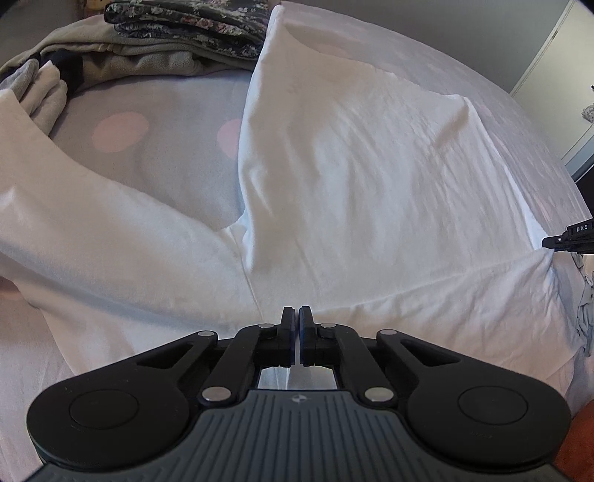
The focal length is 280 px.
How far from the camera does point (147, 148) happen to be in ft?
0.767

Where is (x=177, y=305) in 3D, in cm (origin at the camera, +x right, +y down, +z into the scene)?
(-8.6, 4.1, 17.9)

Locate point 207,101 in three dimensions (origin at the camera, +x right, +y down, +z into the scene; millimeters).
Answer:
(-109, -173, 282)

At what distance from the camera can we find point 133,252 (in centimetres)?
18.7

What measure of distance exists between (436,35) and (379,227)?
1.644 m

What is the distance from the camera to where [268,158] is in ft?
0.777

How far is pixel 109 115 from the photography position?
0.242m

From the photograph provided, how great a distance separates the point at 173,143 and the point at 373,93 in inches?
12.49

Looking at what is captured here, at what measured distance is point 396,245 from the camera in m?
0.251

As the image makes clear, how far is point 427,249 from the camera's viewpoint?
26.0cm

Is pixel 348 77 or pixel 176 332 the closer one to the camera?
pixel 176 332

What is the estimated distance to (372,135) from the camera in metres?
0.323

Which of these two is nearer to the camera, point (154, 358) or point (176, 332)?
point (154, 358)

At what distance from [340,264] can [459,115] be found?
0.467 metres

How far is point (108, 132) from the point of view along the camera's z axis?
0.231 m

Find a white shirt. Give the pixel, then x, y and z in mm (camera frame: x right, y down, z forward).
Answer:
[353, 155], at (59, -103, 292)

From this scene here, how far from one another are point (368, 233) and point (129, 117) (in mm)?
292
